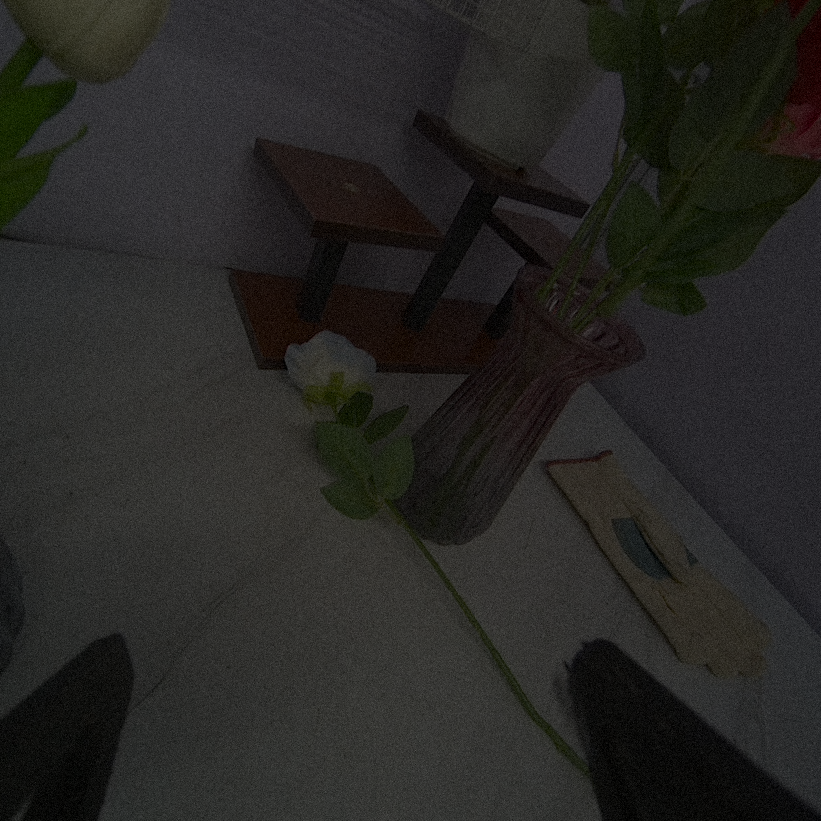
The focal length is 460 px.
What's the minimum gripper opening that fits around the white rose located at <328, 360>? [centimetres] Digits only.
7.3
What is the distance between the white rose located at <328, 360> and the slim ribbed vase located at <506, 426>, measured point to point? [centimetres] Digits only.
18.4
